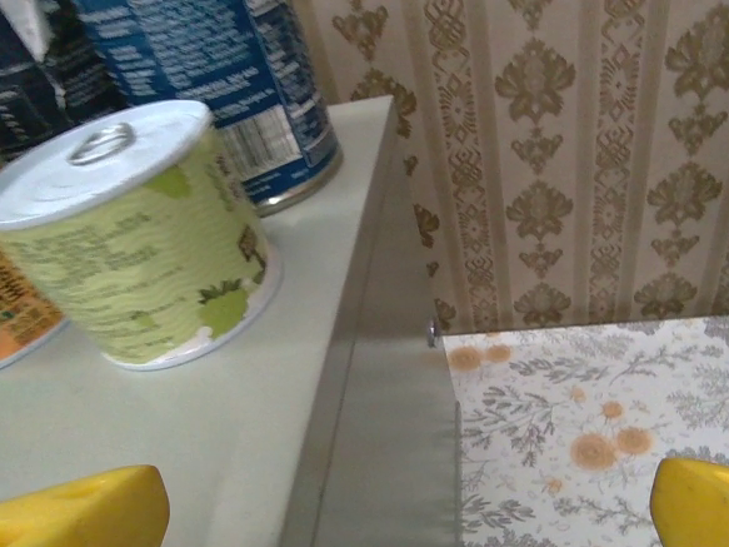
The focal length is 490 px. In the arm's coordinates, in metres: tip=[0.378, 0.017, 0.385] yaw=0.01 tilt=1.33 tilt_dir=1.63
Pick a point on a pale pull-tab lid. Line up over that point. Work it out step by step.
Pale pull-tab lid: pixel (106, 143)
Where the gripper would land: (429, 534)
Offset right in the picture ≈ -0.092 m
Offset up in the picture ≈ 0.110 m
Picture right, in the arm's axes = (cos(yaw), sin(yaw)) = (cos(0.01), sin(0.01)) = (1.000, 0.010)
Picture up, in the arm's axes = (-sin(yaw), cos(yaw)) = (-0.010, 1.000)
Move = offset right × picture right + offset up × picture up = -0.092 × (1.000, 0.010) + 0.110 × (-0.010, 1.000) = (-0.093, 0.109) m
New position = tip + move = (0.378, 0.017) + (-0.093, 0.109) = (0.285, 0.126) m
Distance to move = √((-0.093)² + 0.109²) = 0.143 m
Lined up to begin with (within 0.02 m)? 0.143 ≥ 0.02, so no
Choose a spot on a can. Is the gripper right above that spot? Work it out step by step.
Can: pixel (129, 219)
Where the gripper would land: (429, 534)
Offset right in the picture ≈ -0.070 m
Offset up in the picture ≈ 0.068 m
Picture right, in the arm's axes = (cos(yaw), sin(yaw)) = (cos(0.01), sin(0.01)) = (1.000, 0.010)
Picture up, in the arm's axes = (-sin(yaw), cos(yaw)) = (-0.010, 1.000)
Move = offset right × picture right + offset up × picture up = -0.070 × (1.000, 0.010) + 0.068 × (-0.010, 1.000) = (-0.071, 0.067) m
New position = tip + move = (0.378, 0.017) + (-0.071, 0.067) = (0.307, 0.084) m
Distance to move = √((-0.071)² + 0.067²) = 0.098 m
Lined up (within 0.02 m)? 0.098 ≥ 0.02, so no
